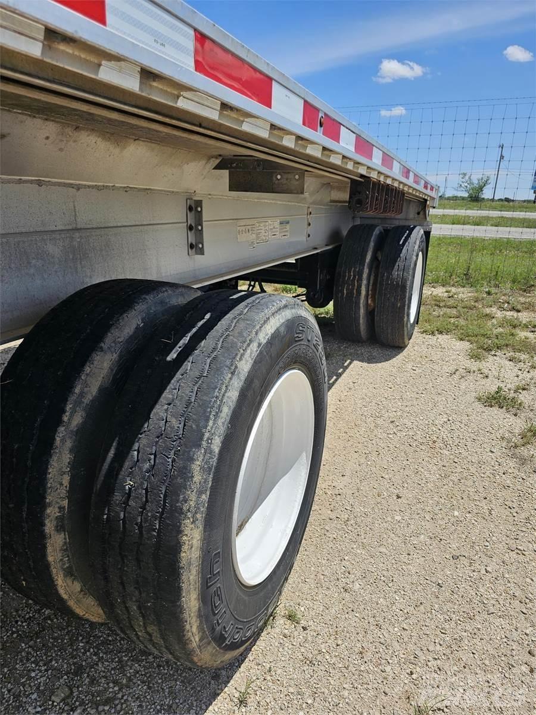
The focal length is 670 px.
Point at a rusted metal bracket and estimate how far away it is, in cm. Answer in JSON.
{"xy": [262, 176], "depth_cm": 263.0}
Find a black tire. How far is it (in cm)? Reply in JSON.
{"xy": [196, 474], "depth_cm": 164.1}
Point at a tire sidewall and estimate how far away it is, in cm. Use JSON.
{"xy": [214, 561], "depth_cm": 173.3}
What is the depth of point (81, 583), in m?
1.794
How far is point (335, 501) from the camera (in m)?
2.876
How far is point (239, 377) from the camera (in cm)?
175.0
